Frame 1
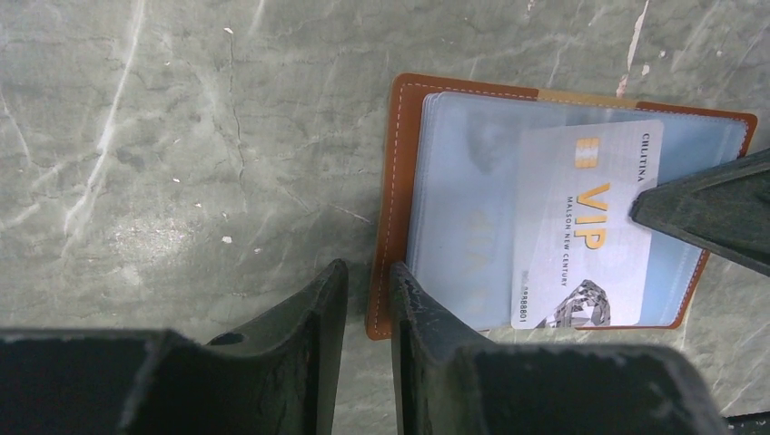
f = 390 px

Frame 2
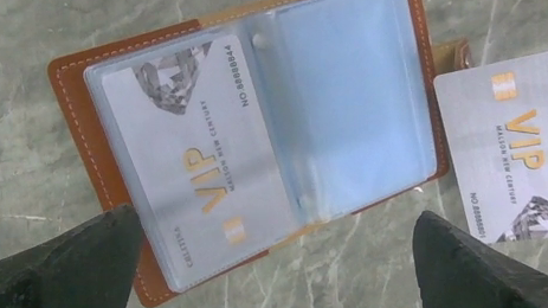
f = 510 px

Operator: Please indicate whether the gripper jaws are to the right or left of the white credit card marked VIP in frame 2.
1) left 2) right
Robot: 1
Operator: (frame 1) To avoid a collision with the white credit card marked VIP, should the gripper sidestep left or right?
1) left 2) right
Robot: 1
